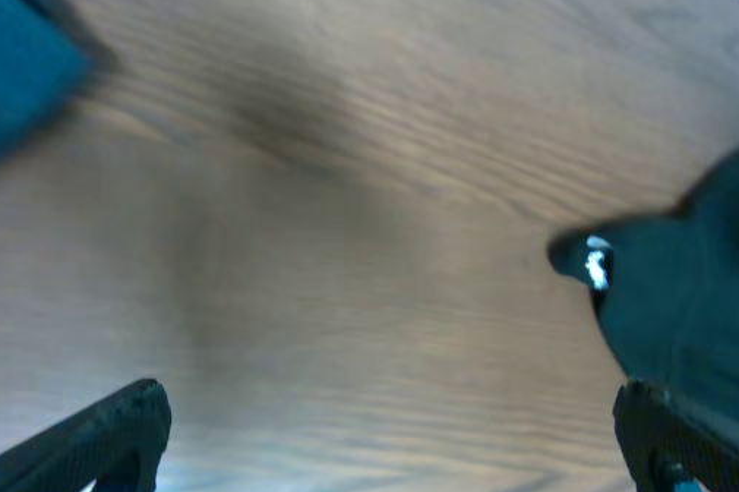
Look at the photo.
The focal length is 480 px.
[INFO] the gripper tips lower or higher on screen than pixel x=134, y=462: higher
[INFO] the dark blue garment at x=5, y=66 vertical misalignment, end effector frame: 4.9 centimeters up
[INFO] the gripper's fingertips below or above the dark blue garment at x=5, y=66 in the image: below
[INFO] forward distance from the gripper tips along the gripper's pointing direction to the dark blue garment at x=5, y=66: 13.5 centimeters
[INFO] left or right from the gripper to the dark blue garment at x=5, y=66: left
